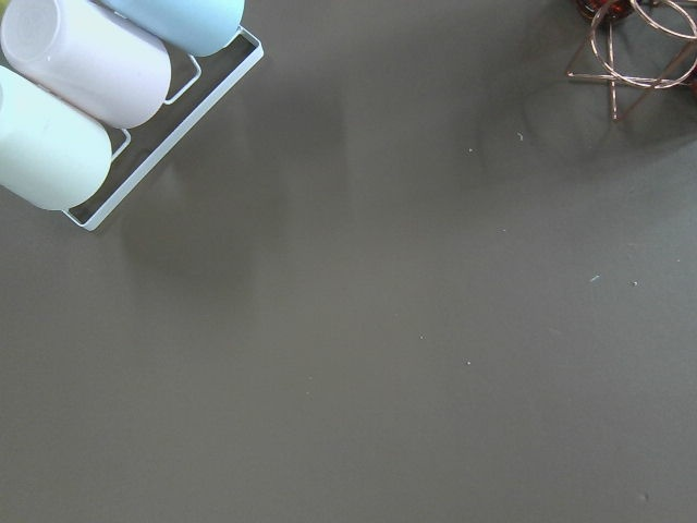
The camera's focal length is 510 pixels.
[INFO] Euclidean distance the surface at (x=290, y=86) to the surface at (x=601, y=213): 29.4 cm
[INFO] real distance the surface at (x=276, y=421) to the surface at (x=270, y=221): 16.5 cm
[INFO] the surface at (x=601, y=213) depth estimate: 42.9 cm
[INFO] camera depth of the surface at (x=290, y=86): 46.2 cm
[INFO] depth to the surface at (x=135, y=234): 43.7 cm
